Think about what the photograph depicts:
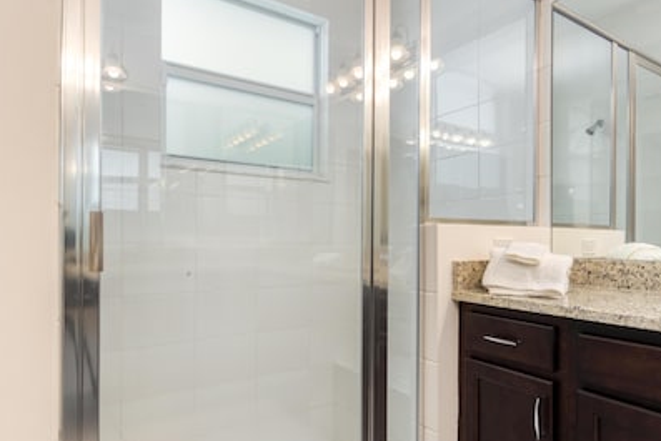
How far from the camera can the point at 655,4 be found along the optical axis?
1481 mm

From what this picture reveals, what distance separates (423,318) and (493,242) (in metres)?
0.41

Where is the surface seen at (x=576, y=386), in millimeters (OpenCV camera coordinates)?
(670, 451, 1068)

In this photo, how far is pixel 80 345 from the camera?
102cm

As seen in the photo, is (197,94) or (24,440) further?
(197,94)

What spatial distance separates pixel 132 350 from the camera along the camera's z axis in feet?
4.89

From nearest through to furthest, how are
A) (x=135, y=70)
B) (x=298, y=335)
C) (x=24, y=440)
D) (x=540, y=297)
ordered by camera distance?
(x=24, y=440), (x=540, y=297), (x=135, y=70), (x=298, y=335)

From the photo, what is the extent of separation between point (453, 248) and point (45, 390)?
3.93 ft

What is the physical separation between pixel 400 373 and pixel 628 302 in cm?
78

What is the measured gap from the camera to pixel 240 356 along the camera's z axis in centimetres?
181

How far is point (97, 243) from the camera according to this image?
1.05 meters

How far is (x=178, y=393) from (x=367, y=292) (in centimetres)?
84

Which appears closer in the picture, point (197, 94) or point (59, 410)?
point (59, 410)

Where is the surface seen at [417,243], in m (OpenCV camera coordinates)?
(0.32, 0.09, 1.51)

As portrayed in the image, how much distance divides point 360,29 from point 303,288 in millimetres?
1052

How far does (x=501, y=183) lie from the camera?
1860 millimetres

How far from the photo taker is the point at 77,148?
1.03m

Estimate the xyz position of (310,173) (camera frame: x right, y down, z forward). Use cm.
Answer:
(-7, -20, 183)

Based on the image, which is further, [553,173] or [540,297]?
[553,173]

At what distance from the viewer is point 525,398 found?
1.19m

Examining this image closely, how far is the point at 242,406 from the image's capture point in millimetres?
1783

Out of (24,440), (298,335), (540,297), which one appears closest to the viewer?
(24,440)

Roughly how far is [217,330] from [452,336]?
36.7 inches
